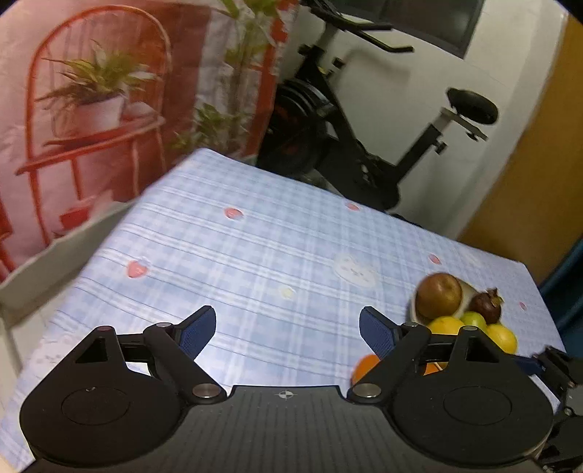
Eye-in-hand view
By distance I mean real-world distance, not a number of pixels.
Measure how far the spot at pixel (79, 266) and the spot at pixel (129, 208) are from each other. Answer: It's about 9.8 inches.
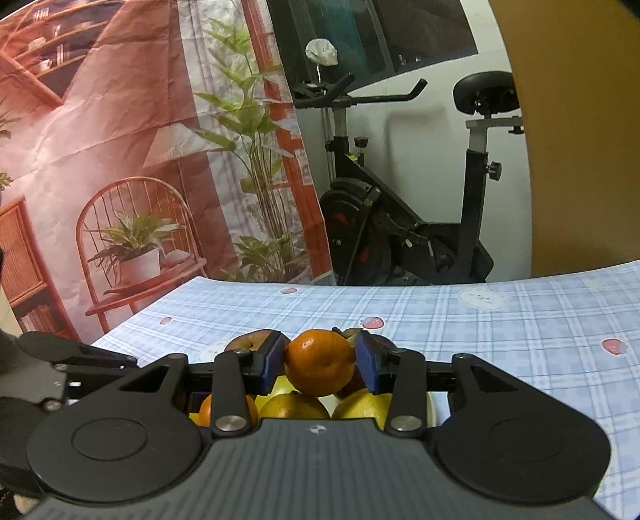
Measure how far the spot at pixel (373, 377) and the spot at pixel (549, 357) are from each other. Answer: It's about 8.2 inches.
